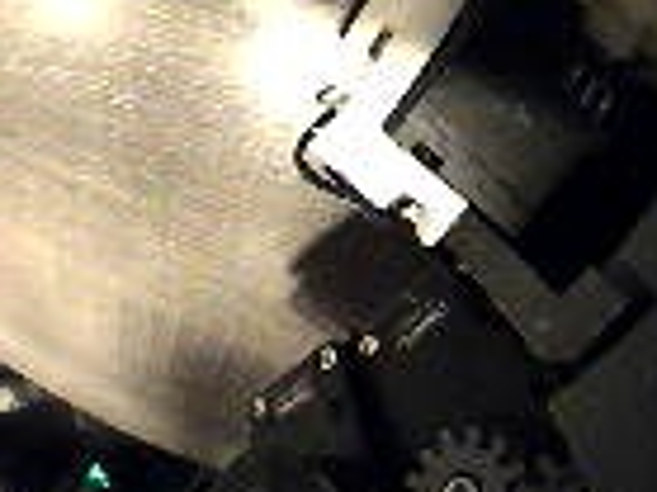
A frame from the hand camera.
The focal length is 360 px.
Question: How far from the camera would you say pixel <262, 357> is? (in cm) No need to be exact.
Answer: 13cm

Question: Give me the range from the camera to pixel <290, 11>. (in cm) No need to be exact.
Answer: 6cm

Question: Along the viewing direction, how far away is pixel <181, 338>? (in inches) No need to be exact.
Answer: 5in

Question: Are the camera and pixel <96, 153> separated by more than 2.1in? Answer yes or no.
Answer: Yes

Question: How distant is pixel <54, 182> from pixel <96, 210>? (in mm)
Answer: 18mm

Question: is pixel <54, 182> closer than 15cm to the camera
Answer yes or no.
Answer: Yes

